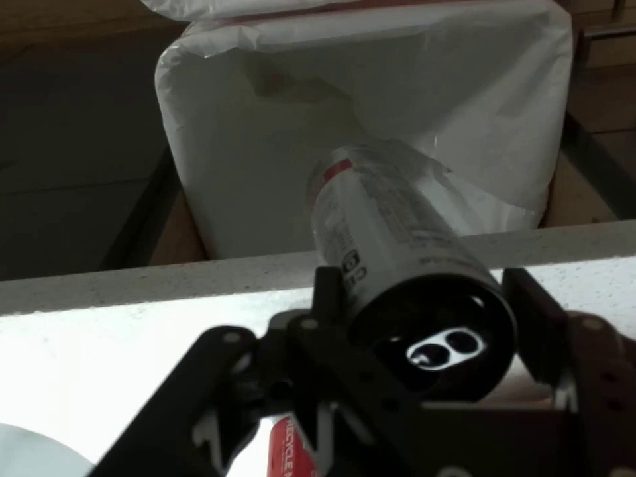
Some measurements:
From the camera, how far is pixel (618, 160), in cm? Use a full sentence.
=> The depth of pixel (618, 160) is 40.7 centimetres.
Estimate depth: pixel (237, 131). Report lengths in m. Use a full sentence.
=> Pixel (237, 131) has a depth from the camera of 0.550 metres.
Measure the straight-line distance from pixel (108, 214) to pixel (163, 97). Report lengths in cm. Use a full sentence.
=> Taking depth into account, pixel (108, 214) and pixel (163, 97) are 11.5 centimetres apart.
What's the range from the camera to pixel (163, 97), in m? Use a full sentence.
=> In this image, the depth of pixel (163, 97) is roughly 0.438 metres.
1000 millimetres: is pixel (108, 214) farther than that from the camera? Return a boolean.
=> False
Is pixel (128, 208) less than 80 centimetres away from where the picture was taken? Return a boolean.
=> True
